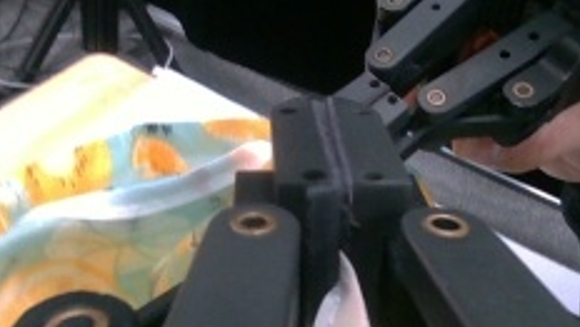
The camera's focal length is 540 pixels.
### Estimate the true distance between the surface at (503, 26) and the surface at (156, 63).
163 centimetres.

### Checking: how far is the surface at (486, 83) from the surface at (106, 31)?
167 centimetres.

### Estimate the camera's range to the surface at (486, 83).
15 centimetres.

### What's the range from the camera to the surface at (118, 43)?
173 centimetres.

### Please tell me the depth of the surface at (156, 63) as seen from the camera.
172 centimetres.

